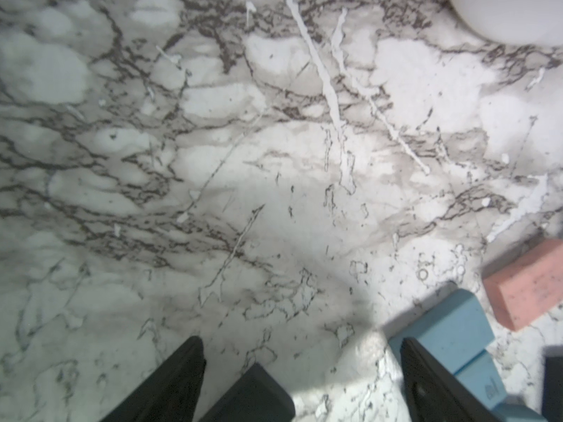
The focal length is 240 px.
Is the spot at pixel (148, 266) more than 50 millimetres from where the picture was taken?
Yes.
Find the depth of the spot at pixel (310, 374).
About 97 millimetres.
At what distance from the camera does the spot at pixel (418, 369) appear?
About 76 millimetres.
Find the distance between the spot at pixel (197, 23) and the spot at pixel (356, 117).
About 69 millimetres.
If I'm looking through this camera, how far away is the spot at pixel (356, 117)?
About 97 millimetres.
